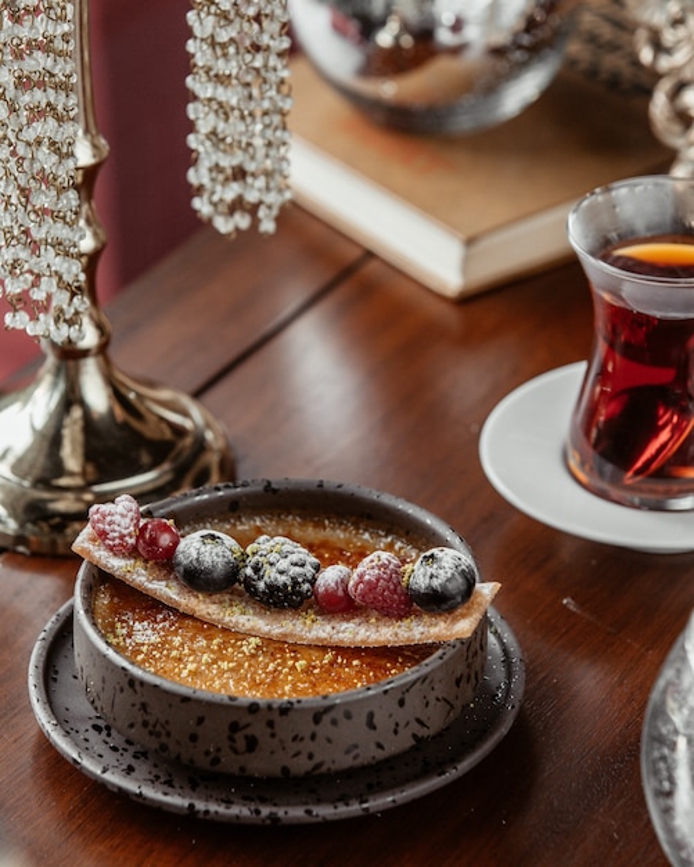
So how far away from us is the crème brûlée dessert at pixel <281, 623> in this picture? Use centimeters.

I'd estimate 69.4 cm.

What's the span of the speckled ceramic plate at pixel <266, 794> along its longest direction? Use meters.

Roughly 0.137 m.

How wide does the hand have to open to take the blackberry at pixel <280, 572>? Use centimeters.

Maybe 2.2 cm.

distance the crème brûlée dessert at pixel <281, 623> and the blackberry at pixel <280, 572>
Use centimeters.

~1.6 cm

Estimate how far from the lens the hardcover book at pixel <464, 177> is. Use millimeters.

Depth: 1014 mm.

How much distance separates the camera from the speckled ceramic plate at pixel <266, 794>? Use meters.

Around 0.664 m.

